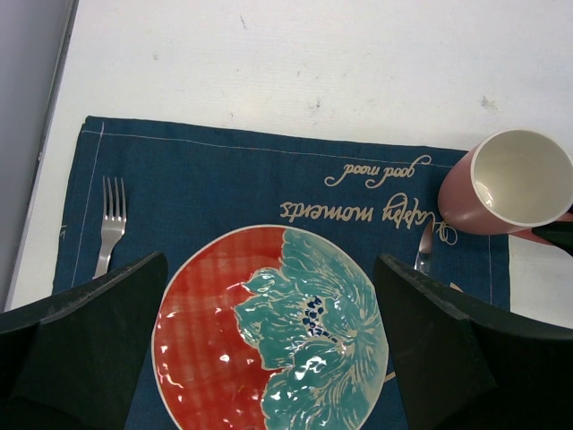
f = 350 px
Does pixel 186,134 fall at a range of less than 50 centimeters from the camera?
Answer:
yes
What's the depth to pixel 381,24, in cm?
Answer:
40.5 centimeters
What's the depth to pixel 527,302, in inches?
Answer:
13.9 inches
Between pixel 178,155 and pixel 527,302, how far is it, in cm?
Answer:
39.1 centimeters
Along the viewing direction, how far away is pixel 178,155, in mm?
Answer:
369 millimeters
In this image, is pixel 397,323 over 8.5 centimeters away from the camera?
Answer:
yes
